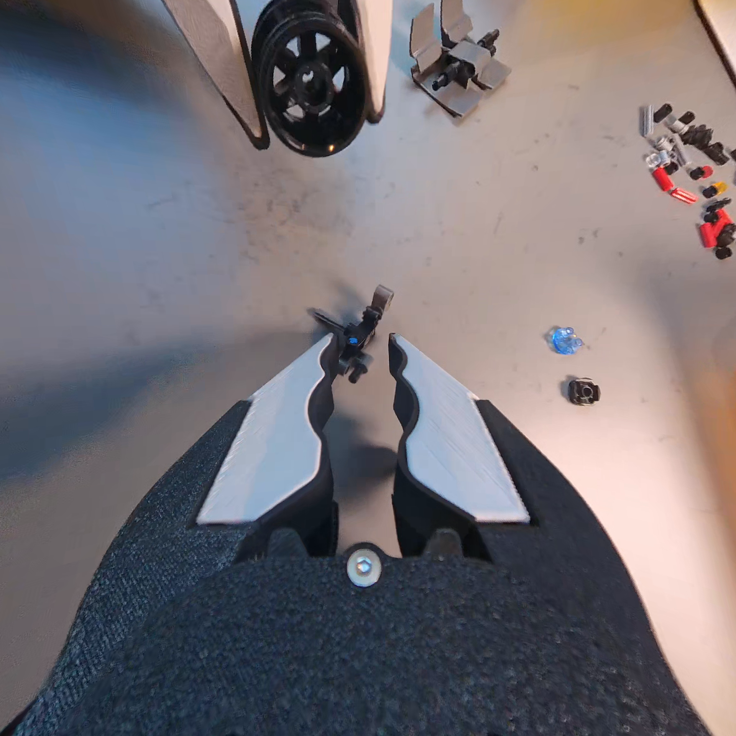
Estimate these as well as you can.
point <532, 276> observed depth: 18.2 cm
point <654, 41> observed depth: 23.2 cm
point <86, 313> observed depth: 14.4 cm
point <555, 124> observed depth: 20.5 cm
